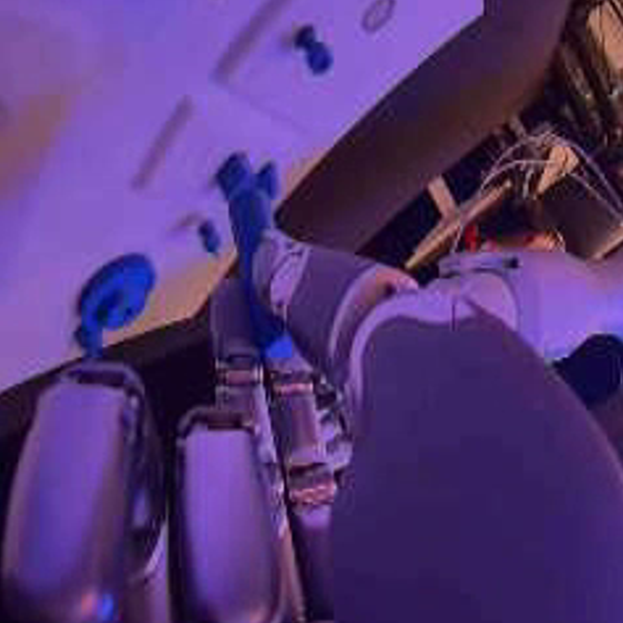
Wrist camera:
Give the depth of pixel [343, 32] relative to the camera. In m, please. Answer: 0.195 metres
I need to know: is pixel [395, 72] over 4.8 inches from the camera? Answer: yep
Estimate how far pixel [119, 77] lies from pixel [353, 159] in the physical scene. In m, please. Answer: 0.280 metres
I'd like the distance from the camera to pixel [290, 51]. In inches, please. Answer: 7.3 inches
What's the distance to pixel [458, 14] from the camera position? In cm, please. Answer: 24.1 centimetres
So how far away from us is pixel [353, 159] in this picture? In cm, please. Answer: 38.2 centimetres
